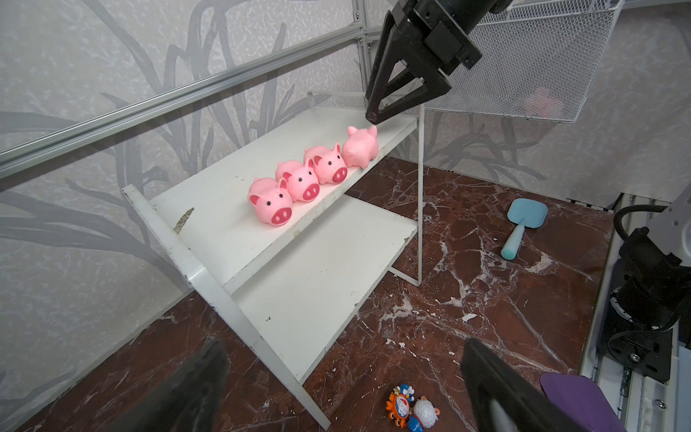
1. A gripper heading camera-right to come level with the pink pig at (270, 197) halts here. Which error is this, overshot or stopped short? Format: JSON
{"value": "overshot"}
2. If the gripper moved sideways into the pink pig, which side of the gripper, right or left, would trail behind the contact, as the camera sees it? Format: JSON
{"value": "right"}
